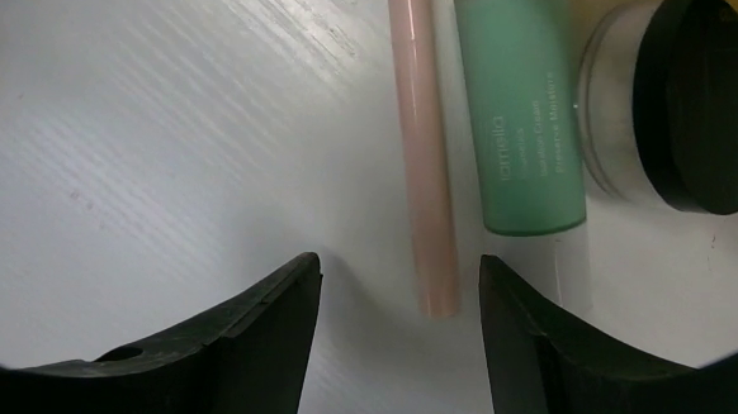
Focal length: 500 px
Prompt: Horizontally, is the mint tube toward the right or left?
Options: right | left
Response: right

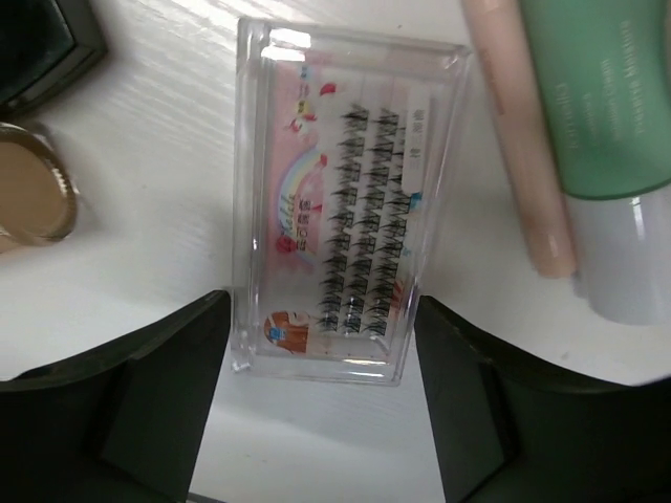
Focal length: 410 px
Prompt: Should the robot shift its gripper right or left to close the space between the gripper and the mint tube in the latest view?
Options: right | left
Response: right

